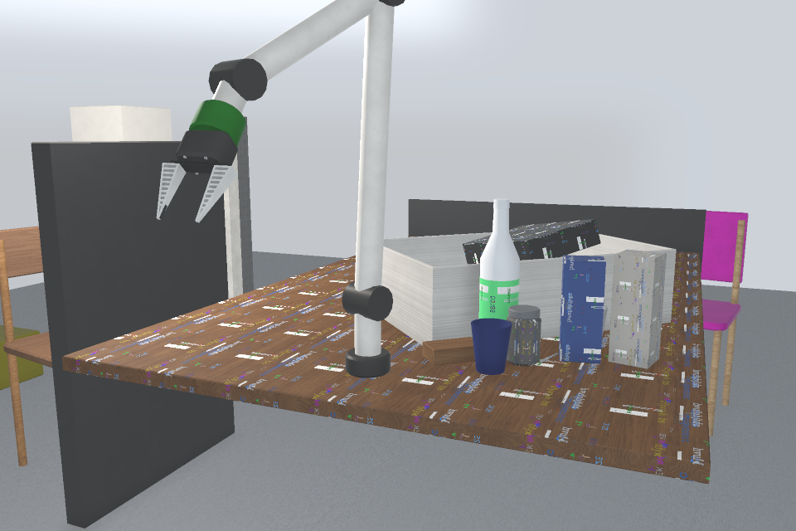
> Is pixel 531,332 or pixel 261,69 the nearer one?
Pixel 261,69.
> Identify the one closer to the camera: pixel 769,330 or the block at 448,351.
The block at 448,351.
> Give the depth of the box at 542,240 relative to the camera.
1.47 m.
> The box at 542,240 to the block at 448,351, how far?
0.36 m.
